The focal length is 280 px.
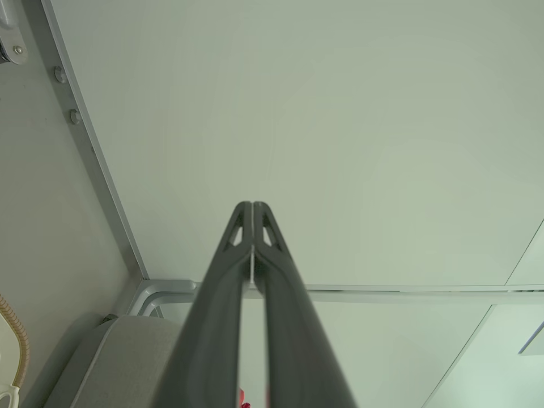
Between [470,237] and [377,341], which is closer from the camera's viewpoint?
[470,237]

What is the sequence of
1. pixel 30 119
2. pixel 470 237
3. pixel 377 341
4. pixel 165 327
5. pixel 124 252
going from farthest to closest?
pixel 377 341, pixel 124 252, pixel 470 237, pixel 165 327, pixel 30 119

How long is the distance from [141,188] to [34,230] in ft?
0.835

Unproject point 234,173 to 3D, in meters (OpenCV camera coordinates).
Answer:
(-0.092, -0.078, 0.680)

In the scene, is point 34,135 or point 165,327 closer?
point 34,135

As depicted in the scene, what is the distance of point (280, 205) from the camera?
0.735 m

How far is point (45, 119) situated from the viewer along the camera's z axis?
1.814ft

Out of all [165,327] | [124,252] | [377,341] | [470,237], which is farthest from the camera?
[377,341]

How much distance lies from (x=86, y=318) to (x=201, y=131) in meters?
0.591

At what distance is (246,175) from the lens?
0.684m

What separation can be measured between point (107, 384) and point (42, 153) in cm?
51.1

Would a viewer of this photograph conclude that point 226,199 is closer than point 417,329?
Yes

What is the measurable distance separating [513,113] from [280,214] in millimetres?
528

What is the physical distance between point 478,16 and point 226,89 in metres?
0.461

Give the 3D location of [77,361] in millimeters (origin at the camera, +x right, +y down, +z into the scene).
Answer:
(-433, 355, 575)

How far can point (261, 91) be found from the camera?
0.567m

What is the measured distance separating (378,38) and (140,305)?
37.50 inches

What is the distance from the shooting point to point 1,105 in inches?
17.62

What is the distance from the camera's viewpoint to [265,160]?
65.9 centimetres

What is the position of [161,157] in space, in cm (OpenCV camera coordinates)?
(-27.1, -11.5, 65.4)

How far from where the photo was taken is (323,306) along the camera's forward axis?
3.104 ft

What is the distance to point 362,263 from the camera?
855mm

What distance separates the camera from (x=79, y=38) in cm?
50.0
